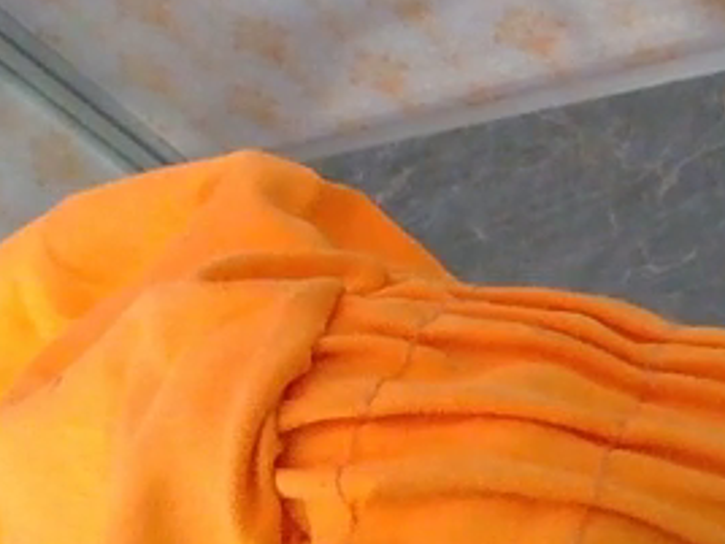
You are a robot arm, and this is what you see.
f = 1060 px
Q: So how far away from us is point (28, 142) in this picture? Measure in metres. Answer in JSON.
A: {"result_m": 0.951}
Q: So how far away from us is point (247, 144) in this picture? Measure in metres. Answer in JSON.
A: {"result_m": 0.972}
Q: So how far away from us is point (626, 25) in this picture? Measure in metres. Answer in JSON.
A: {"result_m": 0.692}
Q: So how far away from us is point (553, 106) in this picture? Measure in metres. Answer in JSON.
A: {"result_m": 0.727}
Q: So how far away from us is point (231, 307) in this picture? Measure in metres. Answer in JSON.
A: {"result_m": 0.094}
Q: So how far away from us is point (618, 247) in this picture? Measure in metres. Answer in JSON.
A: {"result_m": 0.618}
